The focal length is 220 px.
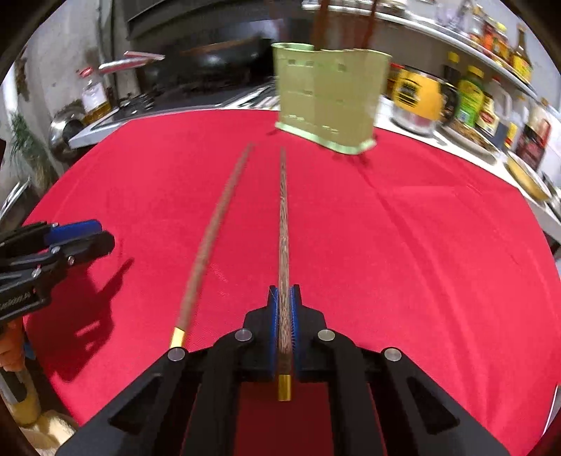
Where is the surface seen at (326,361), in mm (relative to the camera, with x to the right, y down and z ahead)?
(16, 44, 68)

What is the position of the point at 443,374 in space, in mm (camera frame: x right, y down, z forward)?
(104, 88, 90)

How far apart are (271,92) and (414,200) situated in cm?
48.0

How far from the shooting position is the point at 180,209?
7.28 inches

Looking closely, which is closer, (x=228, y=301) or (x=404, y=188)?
(x=228, y=301)

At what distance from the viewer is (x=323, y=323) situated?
0.291ft

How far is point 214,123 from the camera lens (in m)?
0.321

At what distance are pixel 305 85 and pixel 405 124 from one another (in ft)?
0.780

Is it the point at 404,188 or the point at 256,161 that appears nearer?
the point at 404,188

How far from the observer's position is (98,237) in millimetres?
112

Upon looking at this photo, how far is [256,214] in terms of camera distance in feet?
0.584

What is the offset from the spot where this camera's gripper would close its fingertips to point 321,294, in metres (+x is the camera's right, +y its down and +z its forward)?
(0.023, -0.001, 0.004)

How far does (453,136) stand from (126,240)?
23.84 inches

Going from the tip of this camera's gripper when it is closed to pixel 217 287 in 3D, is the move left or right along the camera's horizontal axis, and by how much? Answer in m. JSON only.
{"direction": "left", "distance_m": 0.045}

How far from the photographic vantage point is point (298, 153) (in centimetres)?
24.4

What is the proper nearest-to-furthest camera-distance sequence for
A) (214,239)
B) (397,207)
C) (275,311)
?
(275,311), (214,239), (397,207)

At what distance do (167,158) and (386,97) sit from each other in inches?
26.31

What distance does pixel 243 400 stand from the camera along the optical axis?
9.2 cm

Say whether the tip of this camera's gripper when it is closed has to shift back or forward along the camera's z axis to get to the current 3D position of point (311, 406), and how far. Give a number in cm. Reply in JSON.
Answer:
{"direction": "back", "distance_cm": 4.0}

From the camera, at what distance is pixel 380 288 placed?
0.440 feet

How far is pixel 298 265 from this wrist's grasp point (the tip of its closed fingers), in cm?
2.8

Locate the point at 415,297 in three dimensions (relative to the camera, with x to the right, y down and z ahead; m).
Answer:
(0.093, 0.041, 0.128)

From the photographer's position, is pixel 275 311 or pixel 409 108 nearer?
pixel 275 311

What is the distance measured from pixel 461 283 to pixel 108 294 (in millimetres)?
288

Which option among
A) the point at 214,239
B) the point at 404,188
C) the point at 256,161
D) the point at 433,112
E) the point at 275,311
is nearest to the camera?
the point at 275,311

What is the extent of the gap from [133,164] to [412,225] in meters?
0.366

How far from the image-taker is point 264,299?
0.432 feet
